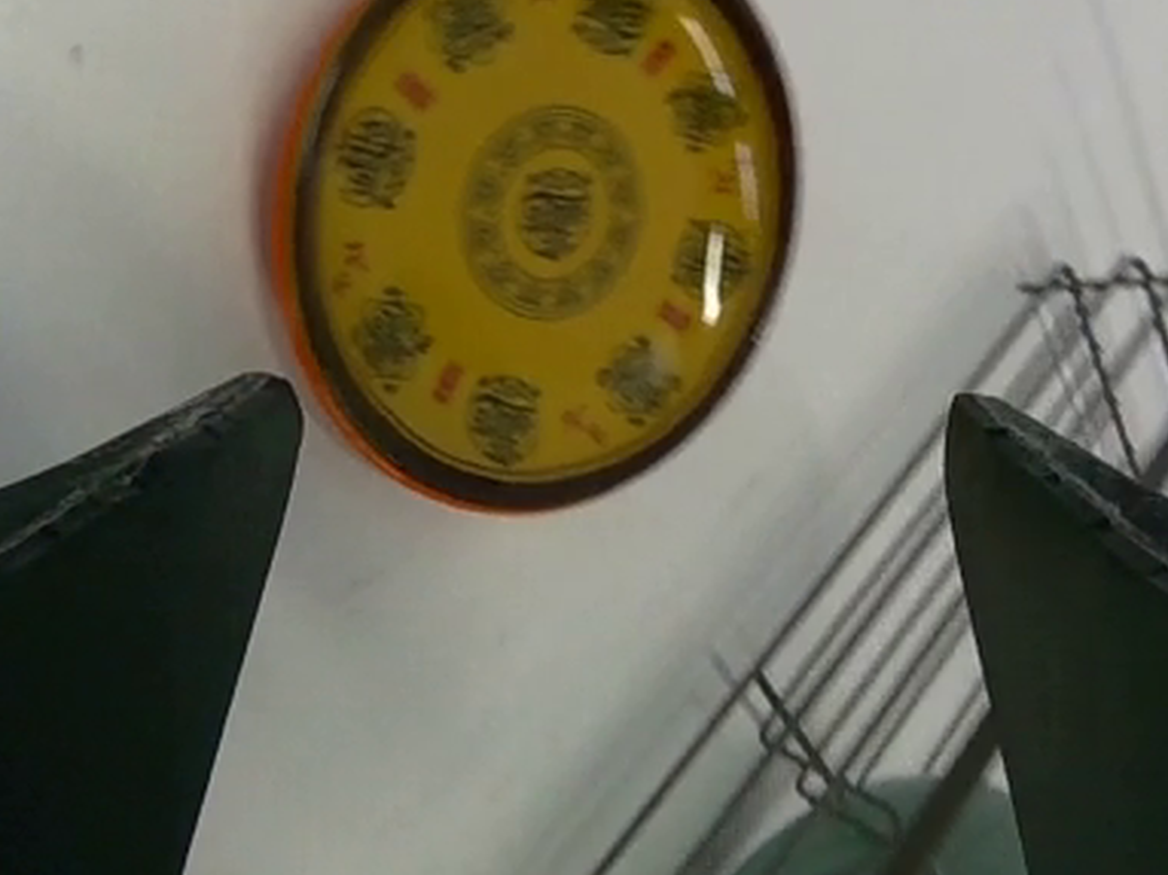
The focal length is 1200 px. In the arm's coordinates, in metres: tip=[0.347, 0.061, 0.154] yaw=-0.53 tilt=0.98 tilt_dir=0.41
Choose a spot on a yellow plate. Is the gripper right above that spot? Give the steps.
Yellow plate: at (535, 193)
Spot straight below the gripper: (190, 278)
Offset right in the picture ≈ 0.083 m
Offset up in the picture ≈ 0.014 m
Picture right, in the arm's axes = (cos(yaw), sin(yaw)) = (cos(-0.53), sin(-0.53)) = (0.863, -0.506)
Picture up, in the arm's axes = (-sin(yaw), cos(yaw)) = (0.506, 0.863)
Move = offset right · picture right + offset up · picture up = 0.083 · (0.863, -0.506) + 0.014 · (0.506, 0.863) = (0.079, -0.030) m
New position = tip + move = (0.347, 0.061) + (0.079, -0.030) = (0.426, 0.031) m
Distance to move = √(0.079² + (-0.030)²) = 0.085 m
Lined up (within 0.02 m)? 0.085 ≥ 0.02, so no
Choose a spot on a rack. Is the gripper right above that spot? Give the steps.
Rack: at (1145, 361)
Spot straight below the gripper: (190, 278)
Offset right in the picture ≈ 0.408 m
Offset up in the picture ≈ -0.075 m
Picture right, in the arm's axes = (cos(yaw), sin(yaw)) = (cos(-0.53), sin(-0.53)) = (0.863, -0.506)
Picture up, in the arm's axes = (-sin(yaw), cos(yaw)) = (0.506, 0.863)
Move = offset right · picture right + offset up · picture up = 0.408 · (0.863, -0.506) + (-0.075) · (0.506, 0.863) = (0.314, -0.271) m
New position = tip + move = (0.347, 0.061) + (0.314, -0.271) = (0.661, -0.210) m
Distance to move = √(0.314² + (-0.271)²) = 0.415 m
Lined up (within 0.02 m)? 0.415 ≥ 0.02, so no
